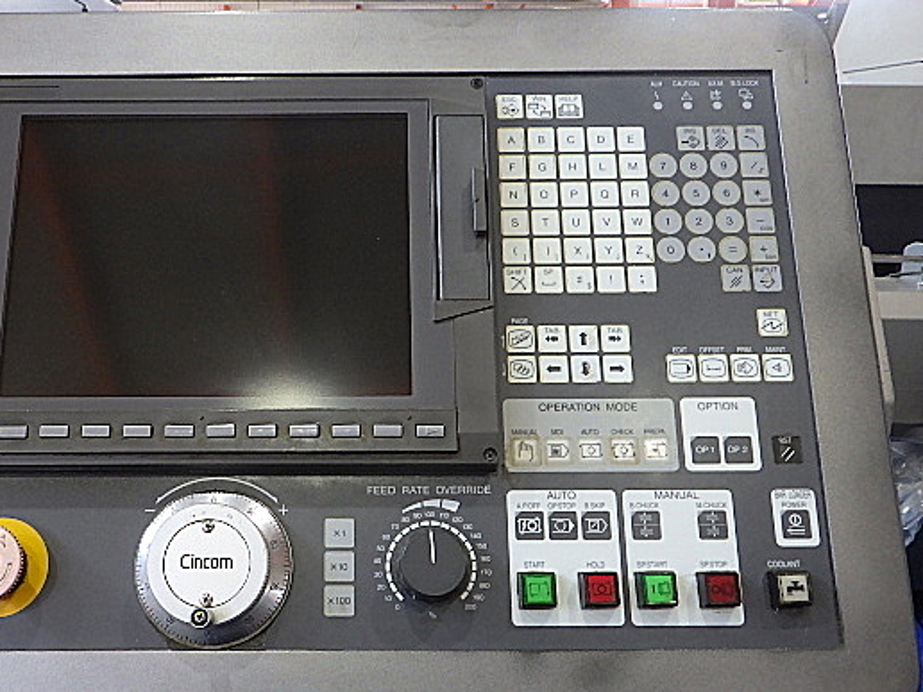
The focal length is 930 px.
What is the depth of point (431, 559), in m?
0.456
